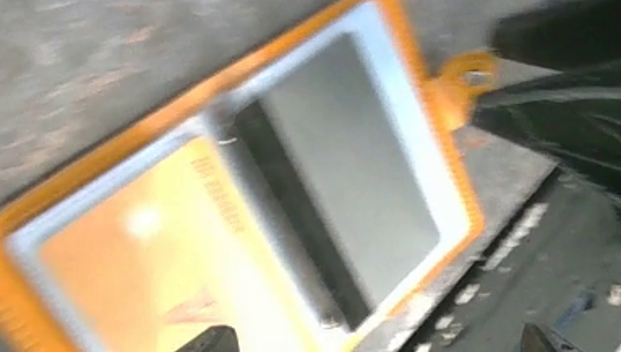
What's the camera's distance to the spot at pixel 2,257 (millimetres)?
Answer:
~174 mm.
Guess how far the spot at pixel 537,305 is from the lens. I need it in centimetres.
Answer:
~31.3 cm.
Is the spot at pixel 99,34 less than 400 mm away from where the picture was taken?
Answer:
Yep.
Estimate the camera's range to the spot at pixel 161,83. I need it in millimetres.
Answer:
~201 mm.
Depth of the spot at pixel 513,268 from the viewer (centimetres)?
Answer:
~30.1 cm.
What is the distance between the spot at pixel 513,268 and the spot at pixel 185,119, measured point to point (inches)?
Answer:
~6.6 in.
